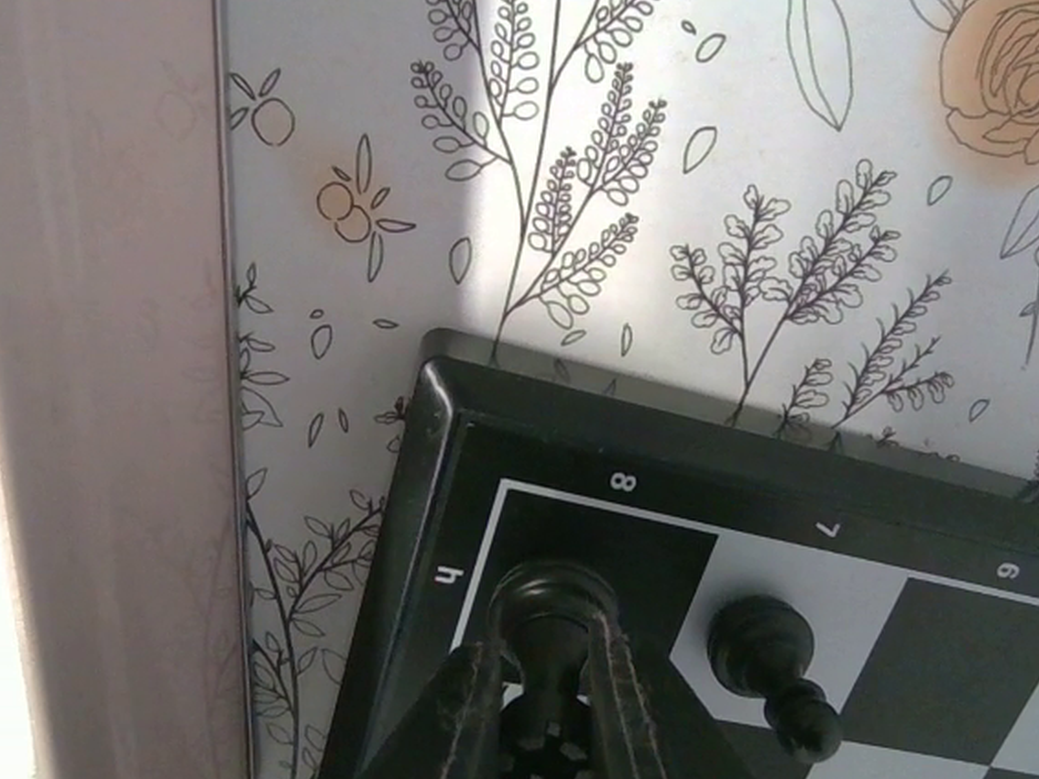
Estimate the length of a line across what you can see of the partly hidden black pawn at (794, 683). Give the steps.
True span ≈ 2.4 cm
Edge pixels: (722, 609), (842, 733)
Span in pixels = √((842 − 722)² + (733 − 609)²) = 173 px
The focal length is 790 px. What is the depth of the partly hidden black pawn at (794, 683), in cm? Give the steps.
Depth = focal length × true span ÷ span in pixels = 790 × 2.4 ÷ 173 = 11.0 cm
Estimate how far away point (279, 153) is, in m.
0.106
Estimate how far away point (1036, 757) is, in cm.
13.4
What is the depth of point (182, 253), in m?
0.096
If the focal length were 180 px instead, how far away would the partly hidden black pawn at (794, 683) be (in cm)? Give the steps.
Depth = focal length × true span ÷ span in pixels = 180 × 2.4 ÷ 173 = 2.5 cm
